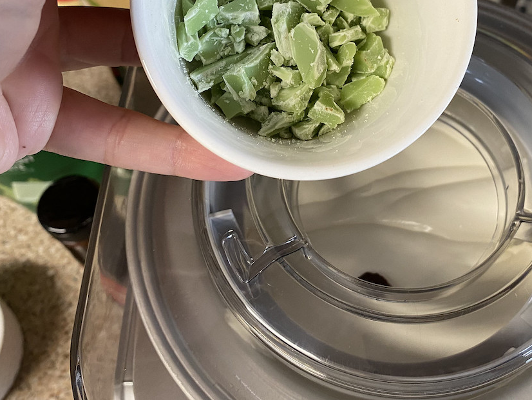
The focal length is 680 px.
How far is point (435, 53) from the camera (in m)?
0.269
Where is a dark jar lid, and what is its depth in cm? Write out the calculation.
Position in the image: (68, 208)
Edges: (58, 239), (81, 175)
Apparent size = sqrt((81 - 58)^2 + (239 - 175)^2) = 68 px
Real size ≈ 3.7 cm
Depth = focal length * real size / apparent size = 680 * 3.7 / 68 = 37.0 cm
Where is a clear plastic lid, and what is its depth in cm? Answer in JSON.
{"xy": [422, 250], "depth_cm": 33.0}
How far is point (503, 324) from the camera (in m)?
0.292
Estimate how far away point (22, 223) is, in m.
0.410
